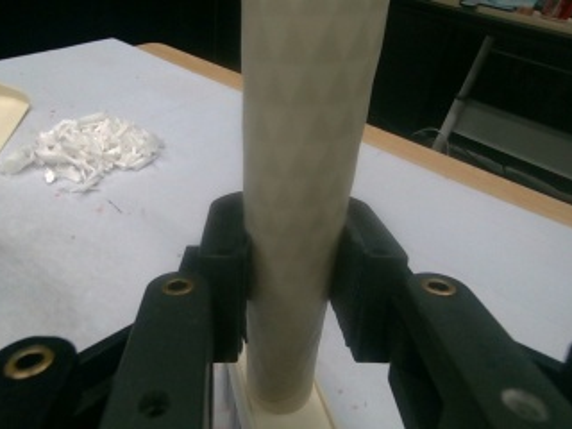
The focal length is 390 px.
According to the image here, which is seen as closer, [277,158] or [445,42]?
[277,158]

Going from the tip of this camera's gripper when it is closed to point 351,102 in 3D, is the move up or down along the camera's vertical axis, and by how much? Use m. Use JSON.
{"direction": "up", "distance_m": 0.028}

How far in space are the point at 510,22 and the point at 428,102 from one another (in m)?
0.74

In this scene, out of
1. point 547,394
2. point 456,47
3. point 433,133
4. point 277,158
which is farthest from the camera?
point 433,133

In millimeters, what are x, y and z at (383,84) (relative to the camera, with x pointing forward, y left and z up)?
(1867, -453, 610)

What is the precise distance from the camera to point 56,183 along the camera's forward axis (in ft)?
1.09

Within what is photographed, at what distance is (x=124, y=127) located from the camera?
15.46 inches

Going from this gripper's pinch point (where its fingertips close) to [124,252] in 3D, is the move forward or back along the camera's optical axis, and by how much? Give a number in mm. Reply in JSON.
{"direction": "forward", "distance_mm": 173}

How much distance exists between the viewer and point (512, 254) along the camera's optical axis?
36.3cm

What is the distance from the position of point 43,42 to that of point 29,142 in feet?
2.81

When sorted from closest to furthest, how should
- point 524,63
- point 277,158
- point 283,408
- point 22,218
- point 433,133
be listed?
point 277,158 → point 283,408 → point 22,218 → point 524,63 → point 433,133

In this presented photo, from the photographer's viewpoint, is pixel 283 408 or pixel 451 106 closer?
pixel 283 408

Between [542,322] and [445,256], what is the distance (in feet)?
0.27

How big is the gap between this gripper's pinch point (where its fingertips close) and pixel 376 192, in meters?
0.31

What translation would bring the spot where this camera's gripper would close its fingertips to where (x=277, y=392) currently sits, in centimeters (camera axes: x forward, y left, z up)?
(1.9, 0.2, -5.2)

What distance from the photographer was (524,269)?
0.35m

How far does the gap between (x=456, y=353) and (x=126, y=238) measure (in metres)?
0.28

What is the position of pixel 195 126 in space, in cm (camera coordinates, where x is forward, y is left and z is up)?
(45.7, 10.9, 10.6)

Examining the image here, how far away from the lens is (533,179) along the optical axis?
5.402 feet

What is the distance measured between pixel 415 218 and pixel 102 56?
0.52 metres

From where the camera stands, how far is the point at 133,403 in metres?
0.05

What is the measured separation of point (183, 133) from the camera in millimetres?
440

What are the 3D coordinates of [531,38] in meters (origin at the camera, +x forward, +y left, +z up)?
(0.960, -0.576, 0.415)

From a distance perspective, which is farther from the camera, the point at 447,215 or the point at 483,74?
the point at 483,74

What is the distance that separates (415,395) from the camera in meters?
0.07

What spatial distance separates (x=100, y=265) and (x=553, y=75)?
159.2cm

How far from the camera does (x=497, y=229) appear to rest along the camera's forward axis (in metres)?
0.39
